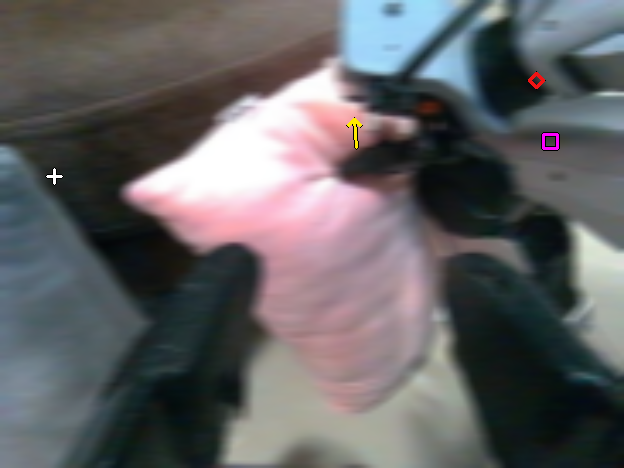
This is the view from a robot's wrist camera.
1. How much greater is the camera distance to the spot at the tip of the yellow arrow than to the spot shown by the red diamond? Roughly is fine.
8cm
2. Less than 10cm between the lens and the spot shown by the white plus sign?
no
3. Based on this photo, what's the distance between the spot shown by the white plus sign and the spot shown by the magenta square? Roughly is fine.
36cm
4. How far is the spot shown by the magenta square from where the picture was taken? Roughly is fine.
25cm
